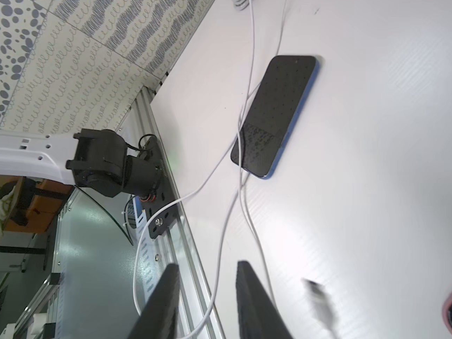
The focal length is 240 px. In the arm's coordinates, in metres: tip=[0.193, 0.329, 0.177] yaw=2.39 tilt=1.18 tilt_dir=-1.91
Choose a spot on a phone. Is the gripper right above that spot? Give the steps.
Phone: pixel (291, 72)
Going straight down, the gripper lands at: (342, 287)
Error right in the image ≈ 0.006 m (measured in the arm's xy plane; from this camera angle, the point appears left of the landing spot)
Error up in the image ≈ 0.213 m
Image right, in the arm's axes = (cos(yaw), sin(yaw)) = (cos(2.39), sin(2.39)) = (-0.731, 0.683)
Image up, in the arm's axes = (-sin(yaw), cos(yaw)) = (-0.683, -0.731)
Move = error right × image right + error up × image up = 0.006 × (-0.731, 0.683) + 0.213 × (-0.683, -0.731) = (-0.150, -0.152) m
Goal = tip + move = (0.193, 0.329) + (-0.150, -0.152) = (0.043, 0.177) m
Length of the move = √((-0.150)² + (-0.152)²) = 0.214 m
Lined up (within 0.02 m)? 0.214 ≥ 0.02, so no
